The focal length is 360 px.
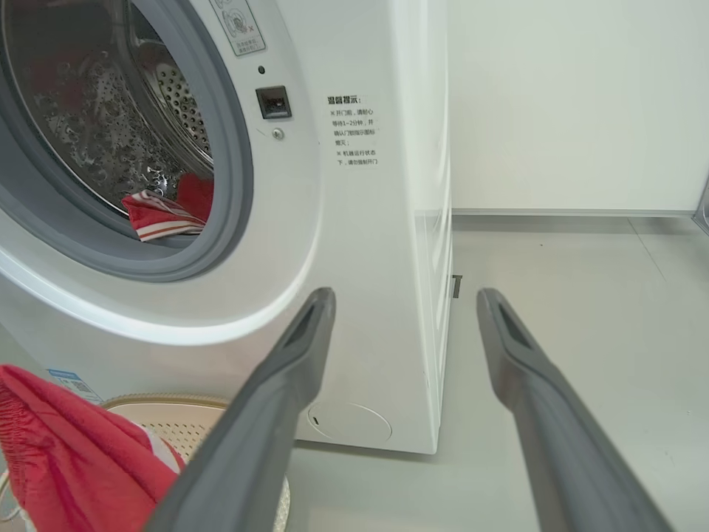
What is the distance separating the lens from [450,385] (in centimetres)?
54.6

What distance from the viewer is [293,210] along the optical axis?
0.296 meters

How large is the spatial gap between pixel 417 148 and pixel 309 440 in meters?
0.431

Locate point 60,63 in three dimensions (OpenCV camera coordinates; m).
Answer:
(-0.354, -0.244, 0.477)

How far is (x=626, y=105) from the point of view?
66.3cm

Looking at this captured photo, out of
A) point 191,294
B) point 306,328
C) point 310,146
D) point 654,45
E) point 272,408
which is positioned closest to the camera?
point 272,408

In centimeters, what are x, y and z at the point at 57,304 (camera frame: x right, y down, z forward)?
(-32.6, 4.3, 42.1)

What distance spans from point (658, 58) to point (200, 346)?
0.867 metres

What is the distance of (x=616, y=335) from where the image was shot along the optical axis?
0.567 m

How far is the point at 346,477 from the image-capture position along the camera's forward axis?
457mm

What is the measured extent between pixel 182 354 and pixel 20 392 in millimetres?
158

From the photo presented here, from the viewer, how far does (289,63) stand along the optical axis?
9.28 inches

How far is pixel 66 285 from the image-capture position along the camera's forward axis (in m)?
0.431

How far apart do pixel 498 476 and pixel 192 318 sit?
1.326 ft

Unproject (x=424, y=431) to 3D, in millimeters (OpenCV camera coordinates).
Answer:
(80, 193, 405)

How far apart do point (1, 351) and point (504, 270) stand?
1.066 meters

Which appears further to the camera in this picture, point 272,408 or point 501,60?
point 501,60

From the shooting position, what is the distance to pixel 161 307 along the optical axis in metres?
0.406

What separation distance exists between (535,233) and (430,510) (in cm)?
69.6

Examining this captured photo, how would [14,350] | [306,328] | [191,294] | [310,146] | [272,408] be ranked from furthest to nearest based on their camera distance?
[14,350] > [191,294] > [310,146] > [306,328] > [272,408]

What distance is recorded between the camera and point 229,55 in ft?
0.806

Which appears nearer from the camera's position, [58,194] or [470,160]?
[58,194]
